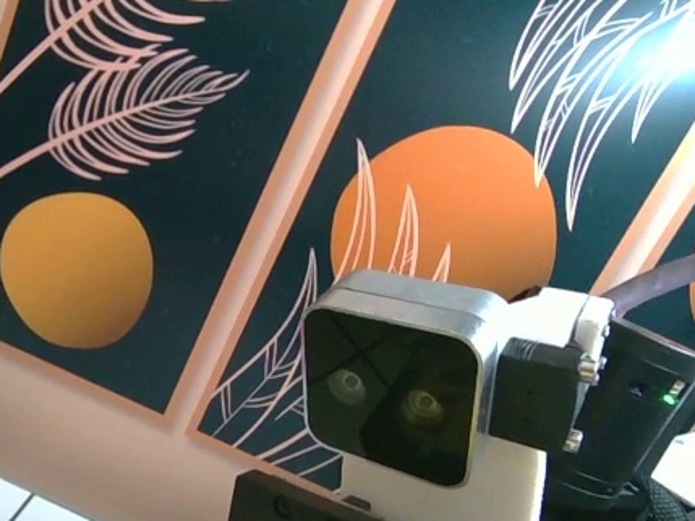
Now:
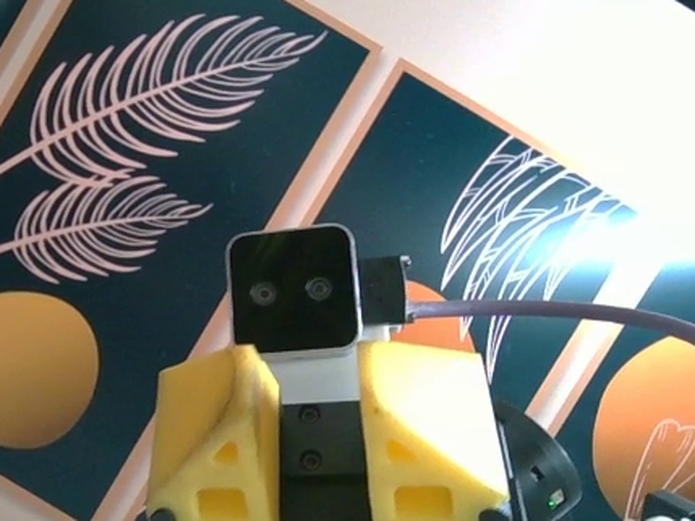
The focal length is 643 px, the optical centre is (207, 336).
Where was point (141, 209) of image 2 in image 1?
[174, 87]
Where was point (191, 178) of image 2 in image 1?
[223, 44]
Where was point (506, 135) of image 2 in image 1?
out of view
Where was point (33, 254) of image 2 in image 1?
[70, 153]
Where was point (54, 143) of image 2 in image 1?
[72, 27]
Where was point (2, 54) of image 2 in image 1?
out of view
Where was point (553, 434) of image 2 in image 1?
[643, 277]
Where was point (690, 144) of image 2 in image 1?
out of view
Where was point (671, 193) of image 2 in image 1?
out of view
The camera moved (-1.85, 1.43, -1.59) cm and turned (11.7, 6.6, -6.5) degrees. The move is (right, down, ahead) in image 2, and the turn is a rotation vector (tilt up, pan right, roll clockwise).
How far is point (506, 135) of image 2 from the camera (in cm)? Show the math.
Same point in image 1: out of view, so can't triangulate
Depth by eye ≈ 69.1 cm
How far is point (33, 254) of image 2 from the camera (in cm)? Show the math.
Same point in image 1: (70, 153)
Lens distortion: small
With the camera's turn undone = (70, 153) rotated by (-11.7, -6.6, 6.5) degrees = (12, 267)
Disparity in x = 12 − 33 = -21 px
Pixels from centre = 12 − 207 = -195 px
Depth = (focal length × move right − pixels from centre × move ahead) ÷ disparity = (643 × (-1.85) − (-195) × (-1.59)) ÷ (-21) = (-1189.55 − 310.05) ÷ (-21) = -1499.6 ÷ (-21) = 71.4 cm
